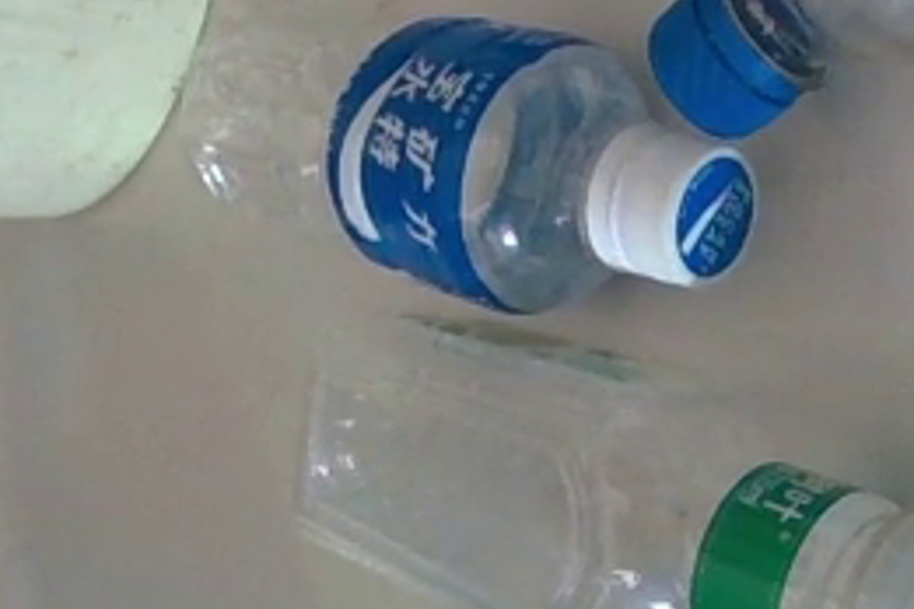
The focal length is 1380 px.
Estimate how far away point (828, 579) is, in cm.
23.3
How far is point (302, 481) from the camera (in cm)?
32.4
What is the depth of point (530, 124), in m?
0.289
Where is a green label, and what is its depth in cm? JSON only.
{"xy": [761, 523], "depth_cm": 24.5}
